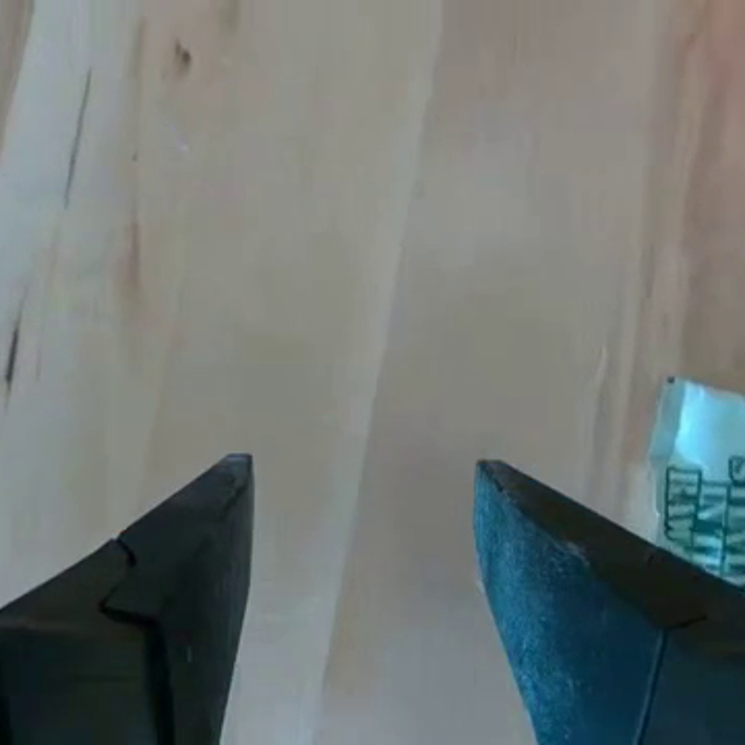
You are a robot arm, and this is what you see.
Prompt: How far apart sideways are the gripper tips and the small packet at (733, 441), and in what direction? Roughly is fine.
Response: 77 millimetres to the right

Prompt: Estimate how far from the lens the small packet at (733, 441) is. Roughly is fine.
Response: 138 millimetres

